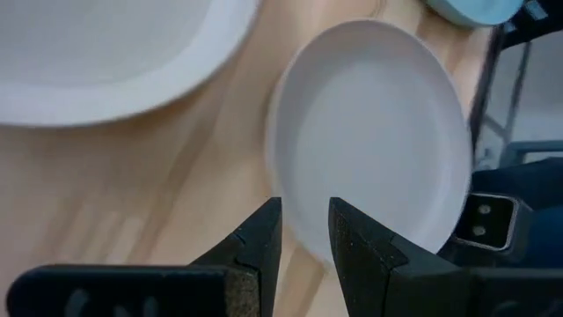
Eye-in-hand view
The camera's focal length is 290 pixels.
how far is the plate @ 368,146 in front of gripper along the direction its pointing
0.123 m
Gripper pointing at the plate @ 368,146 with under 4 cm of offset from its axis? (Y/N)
N
